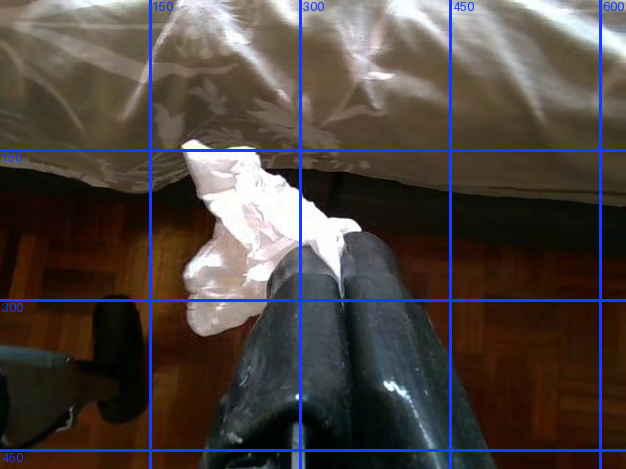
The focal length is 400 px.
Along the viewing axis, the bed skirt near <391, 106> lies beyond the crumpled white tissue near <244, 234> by twenty centimetres.
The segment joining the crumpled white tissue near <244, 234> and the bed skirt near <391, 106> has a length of twenty-four centimetres.
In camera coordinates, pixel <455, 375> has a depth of six centimetres.
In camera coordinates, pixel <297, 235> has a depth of nine centimetres.
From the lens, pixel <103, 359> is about sixty-three centimetres away.
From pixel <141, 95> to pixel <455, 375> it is thirty-two centimetres.
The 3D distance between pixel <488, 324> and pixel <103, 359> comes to seventy centimetres.
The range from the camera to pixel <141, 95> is thirty-one centimetres.
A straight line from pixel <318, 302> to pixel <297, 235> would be three centimetres long.
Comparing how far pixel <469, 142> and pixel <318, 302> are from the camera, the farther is pixel <469, 142>.
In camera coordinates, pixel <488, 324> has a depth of seventy-eight centimetres.
